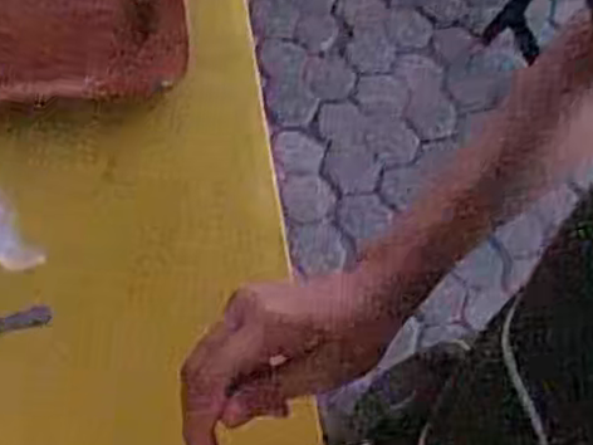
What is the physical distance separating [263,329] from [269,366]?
0.017 metres

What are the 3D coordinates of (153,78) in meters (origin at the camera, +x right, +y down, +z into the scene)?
(-0.111, -0.113, 0.696)

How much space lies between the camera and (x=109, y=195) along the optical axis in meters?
0.703

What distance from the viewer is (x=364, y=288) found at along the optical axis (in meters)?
0.436

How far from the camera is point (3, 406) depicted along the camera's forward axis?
0.608 metres

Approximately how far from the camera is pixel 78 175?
691 millimetres

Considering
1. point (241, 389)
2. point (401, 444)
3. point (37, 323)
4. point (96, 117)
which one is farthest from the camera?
point (96, 117)

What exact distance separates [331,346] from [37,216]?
13.39 inches

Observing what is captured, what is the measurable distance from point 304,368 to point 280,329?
21 mm

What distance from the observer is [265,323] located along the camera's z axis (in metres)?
0.411

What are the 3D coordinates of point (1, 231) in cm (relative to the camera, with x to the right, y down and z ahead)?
(-20.8, 0.7, 62.3)

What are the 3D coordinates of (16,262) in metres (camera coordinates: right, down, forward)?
(-0.199, 0.028, 0.630)

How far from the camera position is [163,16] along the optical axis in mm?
689

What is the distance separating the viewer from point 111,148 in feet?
2.291

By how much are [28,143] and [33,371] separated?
6.83 inches

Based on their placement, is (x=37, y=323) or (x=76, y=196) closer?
(x=37, y=323)

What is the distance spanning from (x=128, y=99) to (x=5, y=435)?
0.267 metres

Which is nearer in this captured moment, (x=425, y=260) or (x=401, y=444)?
(x=425, y=260)

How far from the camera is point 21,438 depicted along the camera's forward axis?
0.605m

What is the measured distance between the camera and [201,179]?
729mm

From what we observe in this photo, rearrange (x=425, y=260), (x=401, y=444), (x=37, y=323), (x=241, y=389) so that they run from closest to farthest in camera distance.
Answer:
1. (x=241, y=389)
2. (x=425, y=260)
3. (x=401, y=444)
4. (x=37, y=323)

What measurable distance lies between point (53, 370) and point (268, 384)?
263 mm

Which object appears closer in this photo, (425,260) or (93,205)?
(425,260)
